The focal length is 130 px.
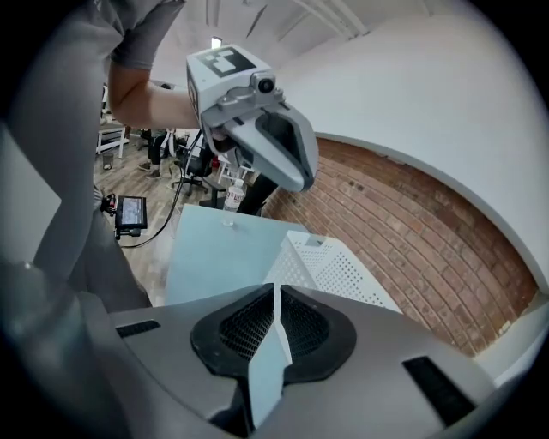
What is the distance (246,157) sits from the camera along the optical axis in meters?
0.127

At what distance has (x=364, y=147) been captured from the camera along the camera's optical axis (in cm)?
59.5

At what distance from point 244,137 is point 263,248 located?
50.1 cm

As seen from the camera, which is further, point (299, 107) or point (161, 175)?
point (161, 175)

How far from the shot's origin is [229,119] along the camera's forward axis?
0.356 ft

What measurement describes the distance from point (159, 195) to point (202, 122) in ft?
7.375

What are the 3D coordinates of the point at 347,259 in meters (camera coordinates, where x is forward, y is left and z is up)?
(0.397, -0.243, -0.133)

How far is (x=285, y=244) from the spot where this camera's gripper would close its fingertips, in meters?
0.212

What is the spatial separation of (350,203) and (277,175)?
0.741 m

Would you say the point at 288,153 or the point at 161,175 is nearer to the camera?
the point at 288,153

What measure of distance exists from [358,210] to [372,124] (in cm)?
47.9

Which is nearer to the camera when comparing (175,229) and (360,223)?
(360,223)

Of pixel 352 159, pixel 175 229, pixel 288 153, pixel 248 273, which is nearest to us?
pixel 288 153

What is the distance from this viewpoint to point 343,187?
29.98 inches

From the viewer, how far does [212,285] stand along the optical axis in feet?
1.078

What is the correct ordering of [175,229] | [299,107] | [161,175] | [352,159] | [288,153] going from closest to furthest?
1. [288,153]
2. [352,159]
3. [299,107]
4. [175,229]
5. [161,175]

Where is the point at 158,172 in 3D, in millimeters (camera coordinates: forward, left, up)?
(1971, 2328, 941)

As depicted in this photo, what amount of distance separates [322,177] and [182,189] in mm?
2285

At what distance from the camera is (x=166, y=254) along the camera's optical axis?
3.247 ft

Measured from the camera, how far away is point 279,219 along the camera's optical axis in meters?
1.284

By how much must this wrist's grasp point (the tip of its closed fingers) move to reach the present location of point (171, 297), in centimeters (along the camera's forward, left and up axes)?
(13.5, 25.3, -14.1)

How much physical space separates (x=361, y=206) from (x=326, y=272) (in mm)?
448

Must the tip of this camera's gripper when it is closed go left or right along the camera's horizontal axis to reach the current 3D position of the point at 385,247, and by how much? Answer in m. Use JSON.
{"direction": "right", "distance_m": 0.541}

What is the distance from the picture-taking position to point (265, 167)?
4.76 inches

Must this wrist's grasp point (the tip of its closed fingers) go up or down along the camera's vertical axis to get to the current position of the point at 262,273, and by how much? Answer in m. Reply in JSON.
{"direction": "down", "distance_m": 0.139}

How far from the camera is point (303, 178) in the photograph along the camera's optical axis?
114 millimetres

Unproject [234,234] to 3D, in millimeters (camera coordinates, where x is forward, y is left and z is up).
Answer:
(554, 181, -63)
